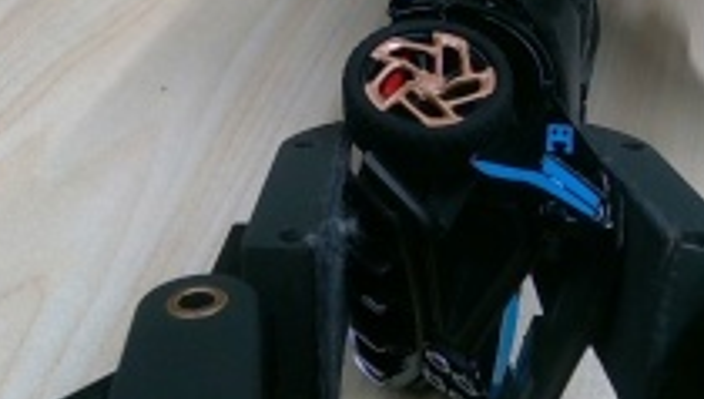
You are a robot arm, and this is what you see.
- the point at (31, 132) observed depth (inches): 6.6
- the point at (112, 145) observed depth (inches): 6.5
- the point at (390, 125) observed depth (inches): 3.1
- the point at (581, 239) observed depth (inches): 3.2
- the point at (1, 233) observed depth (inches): 6.0
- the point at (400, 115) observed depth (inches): 3.1
